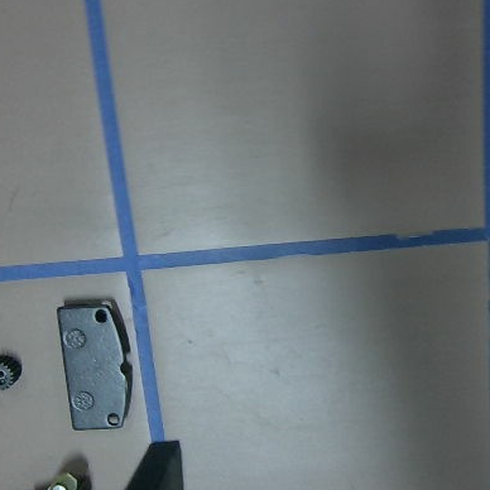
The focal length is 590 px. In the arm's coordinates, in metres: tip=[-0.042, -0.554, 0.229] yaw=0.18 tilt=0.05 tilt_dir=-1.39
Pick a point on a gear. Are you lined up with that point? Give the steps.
Gear: pixel (0, 374)
Where the gripper would land: (332, 269)
Gap right in the picture ≈ -0.228 m
Gap up in the picture ≈ -0.068 m
Picture right, in the arm's axes = (cos(yaw), sin(yaw)) = (cos(0.18), sin(0.18)) = (0.984, 0.179)
Picture up, in the arm's axes = (-sin(yaw), cos(yaw)) = (-0.179, 0.984)
Move = gap right × picture right + gap up × picture up = -0.228 × (0.984, 0.179) + (-0.068) × (-0.179, 0.984) = (-0.212, -0.108) m
New position = tip + move = (-0.042, -0.554) + (-0.212, -0.108) = (-0.254, -0.662) m
Distance to move = √((-0.212)² + (-0.108)²) = 0.238 m
Lined up (within 0.02 m)? 0.238 ≥ 0.02, so no
